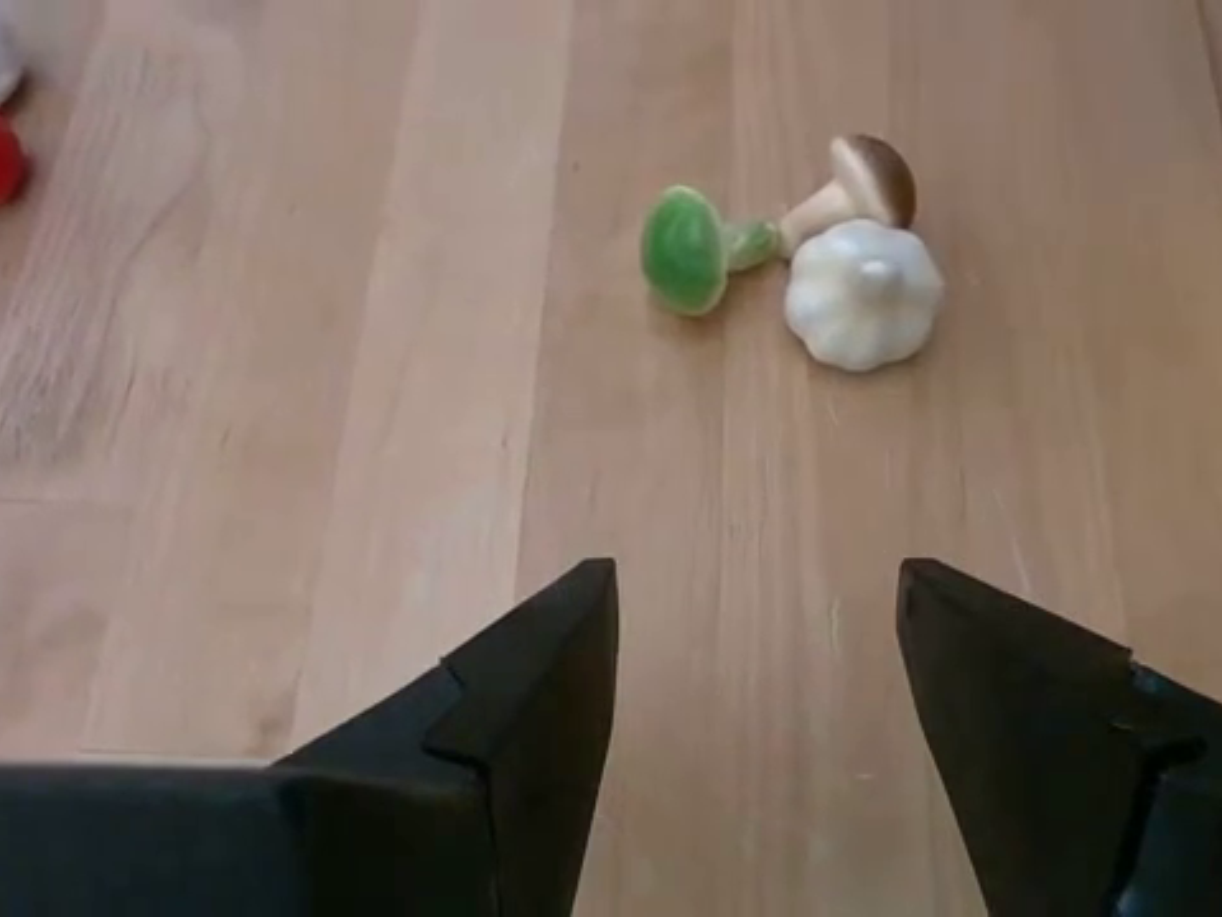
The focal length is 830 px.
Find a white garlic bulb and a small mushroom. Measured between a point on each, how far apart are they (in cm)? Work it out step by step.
White garlic bulb: pixel (864, 294), depth ≈ 18.8 cm
Small mushroom: pixel (854, 184), depth ≈ 20.0 cm
Difference across the image ≈ 2.9 cm
Depth difference = 20.0 − 18.8 = 1.2 cm
Straight-line distance = √(difference across the image² + depth difference²) = √(2.9² + 1.2²) = 3.1 cm
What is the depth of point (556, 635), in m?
0.081
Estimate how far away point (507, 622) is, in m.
0.085
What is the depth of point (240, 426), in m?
0.204
